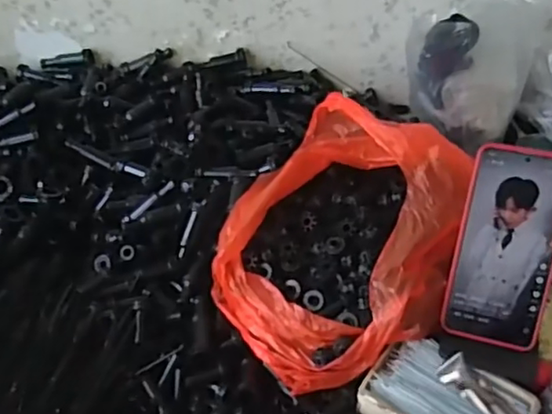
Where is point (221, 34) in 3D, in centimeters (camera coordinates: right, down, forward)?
(-6.9, -21.9, 78.7)

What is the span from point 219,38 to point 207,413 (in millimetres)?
469

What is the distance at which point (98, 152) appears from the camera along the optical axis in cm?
70.3

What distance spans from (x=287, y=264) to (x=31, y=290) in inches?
9.68

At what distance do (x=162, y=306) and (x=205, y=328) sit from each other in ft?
0.19

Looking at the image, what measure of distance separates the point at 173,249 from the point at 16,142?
26.4 cm

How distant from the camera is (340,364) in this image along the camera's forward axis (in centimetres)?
52.4

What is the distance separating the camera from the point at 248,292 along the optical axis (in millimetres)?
555

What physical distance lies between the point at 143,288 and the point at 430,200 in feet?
0.93

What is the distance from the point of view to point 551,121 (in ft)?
2.40

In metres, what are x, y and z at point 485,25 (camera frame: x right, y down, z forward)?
(0.229, -0.198, 0.684)

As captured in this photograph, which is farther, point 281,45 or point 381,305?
point 281,45

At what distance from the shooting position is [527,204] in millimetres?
508

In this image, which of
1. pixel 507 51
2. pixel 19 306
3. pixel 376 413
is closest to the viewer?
pixel 376 413

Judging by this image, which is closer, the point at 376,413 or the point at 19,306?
the point at 376,413

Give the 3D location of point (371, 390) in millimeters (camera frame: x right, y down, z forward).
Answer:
(80, 154, 523)

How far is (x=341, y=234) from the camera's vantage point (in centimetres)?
59.9

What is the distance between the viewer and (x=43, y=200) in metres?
0.61

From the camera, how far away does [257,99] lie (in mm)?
765

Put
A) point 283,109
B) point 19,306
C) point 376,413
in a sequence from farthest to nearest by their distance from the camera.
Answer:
point 283,109 > point 19,306 > point 376,413

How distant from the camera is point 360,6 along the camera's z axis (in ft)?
2.54

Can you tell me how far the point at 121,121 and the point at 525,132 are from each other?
1.591ft

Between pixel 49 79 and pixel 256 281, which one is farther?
pixel 49 79
